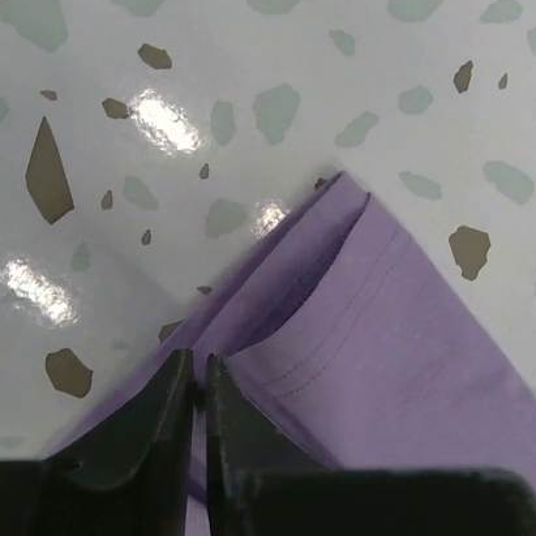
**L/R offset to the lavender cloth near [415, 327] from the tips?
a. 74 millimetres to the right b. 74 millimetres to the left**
a

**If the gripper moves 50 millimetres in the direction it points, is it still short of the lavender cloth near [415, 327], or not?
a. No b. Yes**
a

